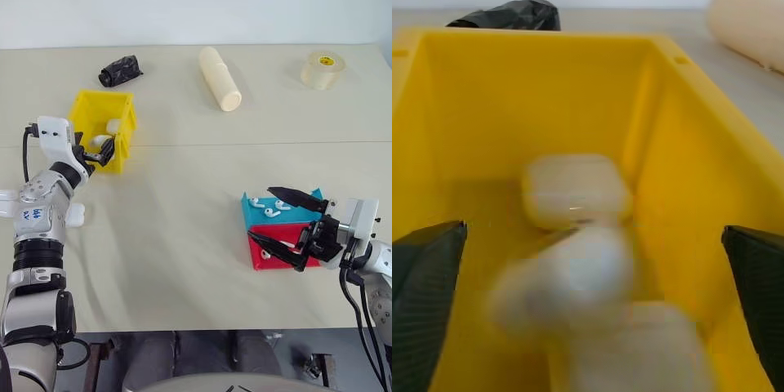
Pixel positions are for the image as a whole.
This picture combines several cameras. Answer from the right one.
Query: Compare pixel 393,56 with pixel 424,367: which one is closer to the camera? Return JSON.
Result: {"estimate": "pixel 424,367"}
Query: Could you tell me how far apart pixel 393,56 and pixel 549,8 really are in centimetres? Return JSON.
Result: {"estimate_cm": 22.3}
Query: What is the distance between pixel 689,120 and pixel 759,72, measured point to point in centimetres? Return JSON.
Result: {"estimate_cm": 32.3}
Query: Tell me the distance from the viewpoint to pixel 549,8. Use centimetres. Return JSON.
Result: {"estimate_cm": 34.2}
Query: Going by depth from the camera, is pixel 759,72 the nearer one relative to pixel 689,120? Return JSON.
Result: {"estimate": false}
